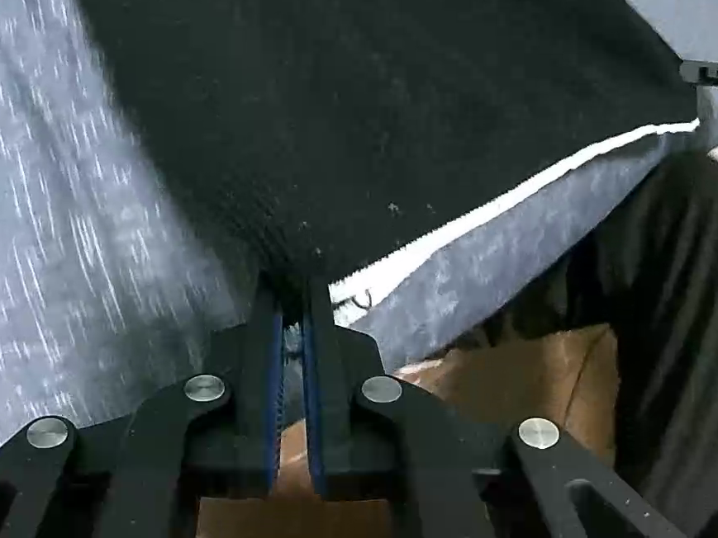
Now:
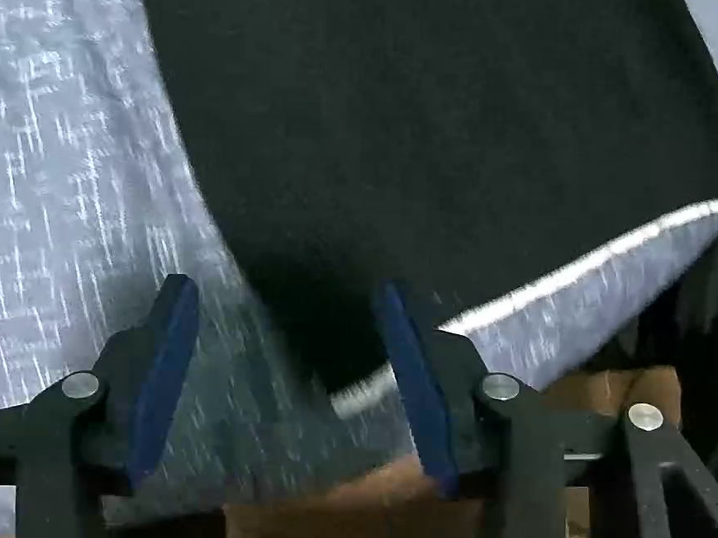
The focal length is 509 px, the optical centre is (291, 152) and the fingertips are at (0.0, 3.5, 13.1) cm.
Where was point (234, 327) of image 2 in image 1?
[150, 295]
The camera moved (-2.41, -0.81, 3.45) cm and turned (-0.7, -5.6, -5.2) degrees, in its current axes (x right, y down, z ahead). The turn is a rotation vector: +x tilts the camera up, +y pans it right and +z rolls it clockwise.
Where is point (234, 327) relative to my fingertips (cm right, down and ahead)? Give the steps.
In image 1: (150, 295)
Lens distortion: small
With the camera's turn undone = (150, 295) rotated by (0.7, 5.6, 5.2) degrees = (191, 274)
Parallax in y = 274 − 327 = -53 px
Pixels from centre = 274 − 152 = 122 px
Depth = (focal length × move down − pixels from centre × move ahead) / parallax = (509 × (-0.81) − 122 × 3.45) / (-53) = (-412.29 − 420.9) / (-53) = -833.19 / (-53) = 15.7 cm
Right of the camera ≈ -1.9 cm
Down from the camera ≈ 5.7 cm
From the fingertips = (right, down, depth) − fingertips = (-1.9, 5.7, 15.7) − (0.0, 3.5, 13.1) = (-1.9, 2.2, 2.6) cm
Would closing now pinch that exact spot? no
